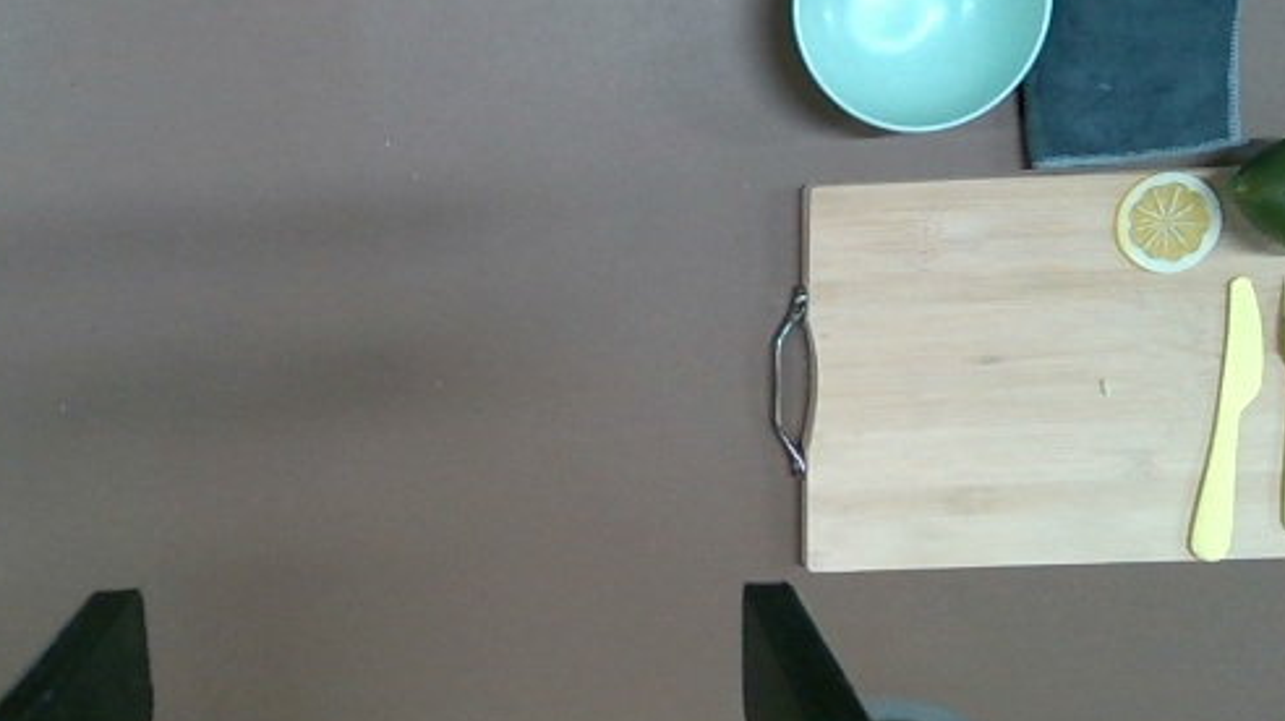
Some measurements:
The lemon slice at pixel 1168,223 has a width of 0.059 metres.
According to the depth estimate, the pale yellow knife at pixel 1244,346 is 0.585 metres from the camera.
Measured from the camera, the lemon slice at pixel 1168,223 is 0.573 metres away.
